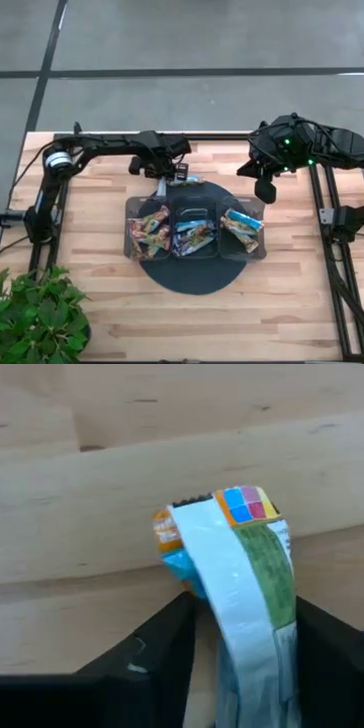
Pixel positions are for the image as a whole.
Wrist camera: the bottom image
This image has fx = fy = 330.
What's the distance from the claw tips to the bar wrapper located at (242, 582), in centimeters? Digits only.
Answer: 2.7
